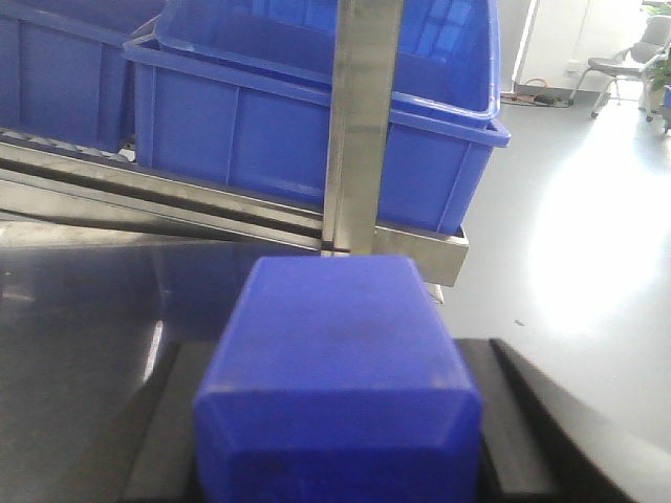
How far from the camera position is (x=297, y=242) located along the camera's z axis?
64.6 centimetres

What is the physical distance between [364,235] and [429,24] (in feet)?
1.43

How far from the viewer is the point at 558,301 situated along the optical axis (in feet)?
5.92

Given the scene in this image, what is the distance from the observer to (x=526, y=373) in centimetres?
9.5

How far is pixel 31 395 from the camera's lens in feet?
1.27

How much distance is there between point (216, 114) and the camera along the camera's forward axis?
63.0 centimetres

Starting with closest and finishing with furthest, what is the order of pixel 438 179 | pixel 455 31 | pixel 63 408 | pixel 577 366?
pixel 63 408 < pixel 438 179 < pixel 455 31 < pixel 577 366

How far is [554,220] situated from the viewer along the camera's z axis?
233.0cm

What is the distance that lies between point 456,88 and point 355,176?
12.72 inches

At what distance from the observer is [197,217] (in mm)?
646

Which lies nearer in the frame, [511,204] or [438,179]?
[438,179]

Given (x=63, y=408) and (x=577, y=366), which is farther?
(x=577, y=366)

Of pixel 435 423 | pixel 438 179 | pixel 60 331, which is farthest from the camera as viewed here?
pixel 438 179

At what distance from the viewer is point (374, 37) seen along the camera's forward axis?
50.6 centimetres

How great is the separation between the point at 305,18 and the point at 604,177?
7.985 feet

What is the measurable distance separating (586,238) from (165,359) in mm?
2379

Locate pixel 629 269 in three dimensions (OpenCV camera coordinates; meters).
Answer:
(1.128, 0.139, 2.015)

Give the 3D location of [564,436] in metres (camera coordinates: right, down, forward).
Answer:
(0.033, 0.029, 0.076)

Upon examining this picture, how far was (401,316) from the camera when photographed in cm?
9.0

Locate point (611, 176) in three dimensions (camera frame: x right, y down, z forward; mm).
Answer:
(1483, -308, 2821)

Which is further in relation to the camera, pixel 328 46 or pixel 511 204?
pixel 511 204

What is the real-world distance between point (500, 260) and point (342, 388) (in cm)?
204.4

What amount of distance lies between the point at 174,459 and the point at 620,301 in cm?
203.9
